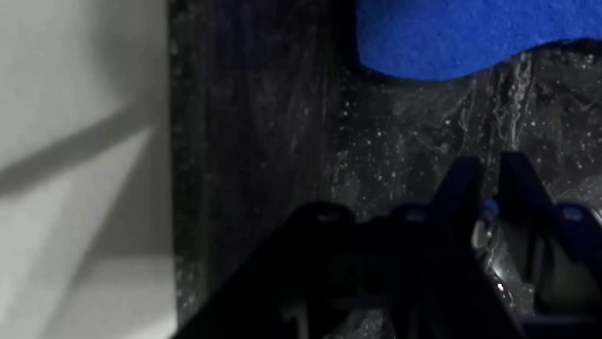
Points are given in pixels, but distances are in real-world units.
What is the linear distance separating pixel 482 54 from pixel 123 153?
125mm

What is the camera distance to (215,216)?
0.173m

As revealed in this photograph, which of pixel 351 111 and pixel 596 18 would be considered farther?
pixel 351 111

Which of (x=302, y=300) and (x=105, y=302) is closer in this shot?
(x=302, y=300)

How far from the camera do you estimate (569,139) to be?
21.4 centimetres

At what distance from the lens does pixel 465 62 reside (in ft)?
0.660

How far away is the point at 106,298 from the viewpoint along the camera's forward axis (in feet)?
0.511

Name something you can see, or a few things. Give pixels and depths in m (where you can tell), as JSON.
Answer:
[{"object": "tap lever", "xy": [481, 233]}, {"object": "wall", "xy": [16, 41], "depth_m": 0.117}]

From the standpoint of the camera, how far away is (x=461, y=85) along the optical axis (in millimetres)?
225

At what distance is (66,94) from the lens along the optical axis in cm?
13.0

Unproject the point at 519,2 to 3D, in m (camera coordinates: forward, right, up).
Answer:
(0.187, 0.076, 0.058)

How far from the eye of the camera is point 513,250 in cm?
14.4

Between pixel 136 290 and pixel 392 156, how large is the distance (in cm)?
12.4

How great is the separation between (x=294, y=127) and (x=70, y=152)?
9.1cm

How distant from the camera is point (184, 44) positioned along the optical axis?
15.3 cm

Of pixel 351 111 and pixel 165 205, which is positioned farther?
pixel 351 111

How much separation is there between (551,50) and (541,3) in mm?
28

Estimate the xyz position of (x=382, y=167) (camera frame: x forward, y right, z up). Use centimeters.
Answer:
(25.2, 3.6, 0.1)
